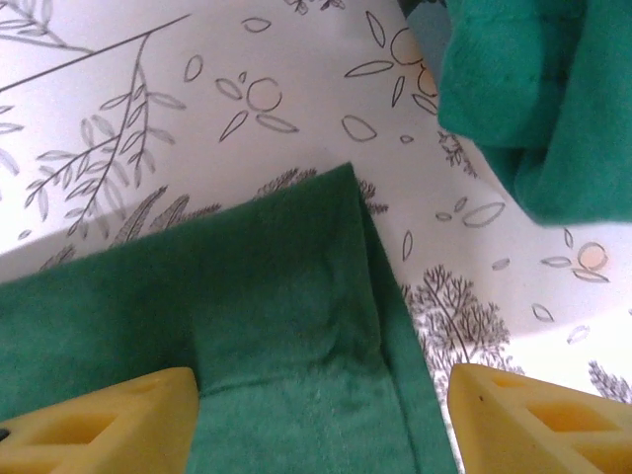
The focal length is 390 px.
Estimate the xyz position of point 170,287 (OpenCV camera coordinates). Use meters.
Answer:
(-0.038, 0.013, 0.098)

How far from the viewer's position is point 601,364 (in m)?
0.10

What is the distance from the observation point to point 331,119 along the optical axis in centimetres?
9.3

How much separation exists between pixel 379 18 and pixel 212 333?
8.8cm

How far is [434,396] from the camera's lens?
0.346ft

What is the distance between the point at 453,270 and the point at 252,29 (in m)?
0.08

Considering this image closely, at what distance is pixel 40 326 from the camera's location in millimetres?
97

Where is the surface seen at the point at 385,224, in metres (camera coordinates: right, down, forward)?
(0.017, -0.003, 0.098)

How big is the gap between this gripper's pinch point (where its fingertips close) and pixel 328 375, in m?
0.01

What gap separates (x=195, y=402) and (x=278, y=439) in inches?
1.13

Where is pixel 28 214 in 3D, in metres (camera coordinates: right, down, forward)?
(-0.073, -0.005, 0.095)

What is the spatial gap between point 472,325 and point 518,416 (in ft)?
0.13

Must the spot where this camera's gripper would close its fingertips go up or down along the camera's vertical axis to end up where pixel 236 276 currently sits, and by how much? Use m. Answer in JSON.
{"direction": "up", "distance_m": 0.026}

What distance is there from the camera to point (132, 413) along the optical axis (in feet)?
0.22

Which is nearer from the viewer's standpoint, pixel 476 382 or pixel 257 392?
pixel 476 382

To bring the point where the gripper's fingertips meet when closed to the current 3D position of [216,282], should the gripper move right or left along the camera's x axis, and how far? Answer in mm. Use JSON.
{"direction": "left", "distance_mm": 27}

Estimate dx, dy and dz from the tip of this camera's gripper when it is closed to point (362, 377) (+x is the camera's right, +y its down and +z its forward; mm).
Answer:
(11, 2, 10)

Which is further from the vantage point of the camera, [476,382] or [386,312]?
[386,312]

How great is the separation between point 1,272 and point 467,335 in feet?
0.40

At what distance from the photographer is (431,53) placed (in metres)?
0.08

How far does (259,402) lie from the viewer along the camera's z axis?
4.11 inches

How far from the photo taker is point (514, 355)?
0.10 m

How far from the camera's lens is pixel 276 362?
10.2 cm

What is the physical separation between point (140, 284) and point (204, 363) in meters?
0.03
